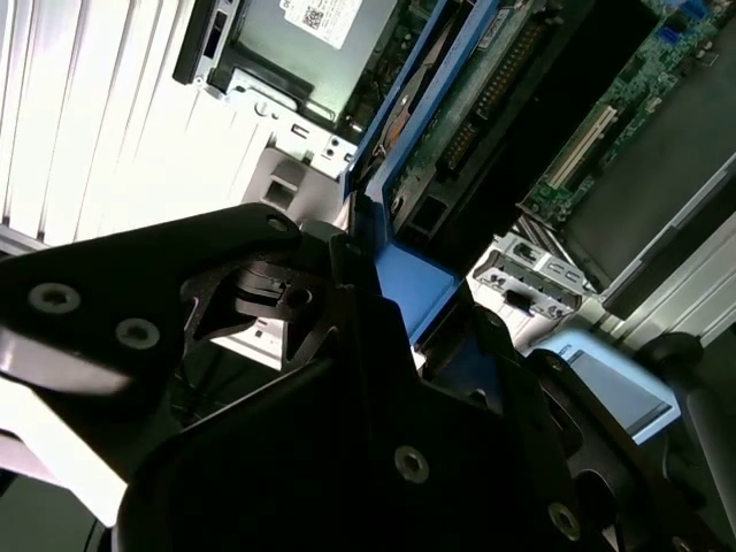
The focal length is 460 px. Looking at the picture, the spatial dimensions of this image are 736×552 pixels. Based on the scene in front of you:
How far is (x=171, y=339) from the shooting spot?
70 mm

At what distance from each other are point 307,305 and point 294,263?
0.038 ft

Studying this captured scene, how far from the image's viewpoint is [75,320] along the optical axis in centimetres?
6.5

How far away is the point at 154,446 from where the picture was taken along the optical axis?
0.065 meters

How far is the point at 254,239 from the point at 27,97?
50.5cm

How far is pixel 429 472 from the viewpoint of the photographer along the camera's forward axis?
0.219 ft

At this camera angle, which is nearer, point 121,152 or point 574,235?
point 574,235

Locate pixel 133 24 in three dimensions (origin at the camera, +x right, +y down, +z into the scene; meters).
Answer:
(-0.216, -0.231, 0.417)

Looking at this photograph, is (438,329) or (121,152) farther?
(121,152)

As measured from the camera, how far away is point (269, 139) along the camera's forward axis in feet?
1.536

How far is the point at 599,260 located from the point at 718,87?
15.9cm

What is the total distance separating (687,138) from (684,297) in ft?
0.854

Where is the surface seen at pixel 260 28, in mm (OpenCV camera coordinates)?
(-64, -148, 272)

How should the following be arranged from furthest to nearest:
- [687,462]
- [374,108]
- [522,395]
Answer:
[687,462], [374,108], [522,395]

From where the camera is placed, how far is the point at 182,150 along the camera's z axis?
47.3 cm

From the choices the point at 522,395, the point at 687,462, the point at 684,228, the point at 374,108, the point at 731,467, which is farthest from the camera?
the point at 687,462

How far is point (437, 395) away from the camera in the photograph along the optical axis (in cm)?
8.7

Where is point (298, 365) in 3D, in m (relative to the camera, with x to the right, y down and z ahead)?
(-0.016, 0.021, 0.104)

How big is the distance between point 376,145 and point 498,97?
0.336 feet

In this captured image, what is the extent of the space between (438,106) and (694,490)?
7.865 feet

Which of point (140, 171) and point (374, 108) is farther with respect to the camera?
point (140, 171)

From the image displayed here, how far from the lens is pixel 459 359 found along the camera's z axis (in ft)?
0.400

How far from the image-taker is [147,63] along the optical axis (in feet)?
1.421
